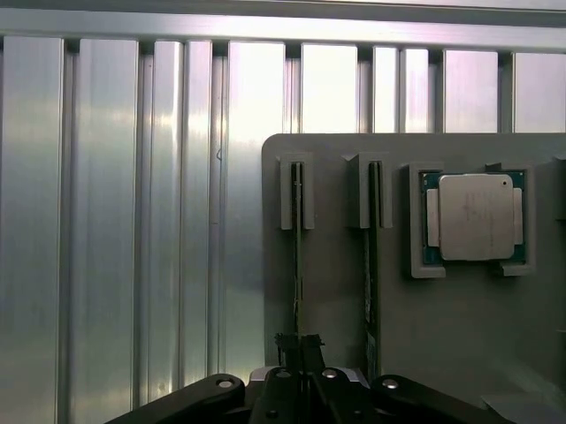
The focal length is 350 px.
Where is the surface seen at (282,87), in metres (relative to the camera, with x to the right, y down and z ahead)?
(0.000, -0.070, 0.189)

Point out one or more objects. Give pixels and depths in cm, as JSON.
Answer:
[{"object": "grey tray", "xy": [442, 336], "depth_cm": 18.3}, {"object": "square silver processor", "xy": [476, 217], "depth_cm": 17.0}, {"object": "ram", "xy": [298, 265], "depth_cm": 17.2}]

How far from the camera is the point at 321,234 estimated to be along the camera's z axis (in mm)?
181

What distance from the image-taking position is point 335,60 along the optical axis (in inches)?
7.50

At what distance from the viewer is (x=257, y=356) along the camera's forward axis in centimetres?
18.3

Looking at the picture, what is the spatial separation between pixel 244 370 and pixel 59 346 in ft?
0.324

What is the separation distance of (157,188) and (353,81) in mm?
121

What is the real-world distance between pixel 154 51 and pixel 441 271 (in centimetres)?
19.0

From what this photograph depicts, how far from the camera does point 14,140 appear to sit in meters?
0.183

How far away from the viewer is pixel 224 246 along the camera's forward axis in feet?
0.611

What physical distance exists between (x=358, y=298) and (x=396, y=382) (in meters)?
0.079

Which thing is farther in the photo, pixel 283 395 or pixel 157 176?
pixel 157 176

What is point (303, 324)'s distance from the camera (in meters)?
0.178

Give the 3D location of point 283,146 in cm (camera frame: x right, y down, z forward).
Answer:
(0.1, -3.7, 18.4)

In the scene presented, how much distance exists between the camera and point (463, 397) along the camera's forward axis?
183 millimetres

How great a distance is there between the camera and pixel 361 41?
191 millimetres

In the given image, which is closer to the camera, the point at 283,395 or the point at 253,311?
the point at 283,395
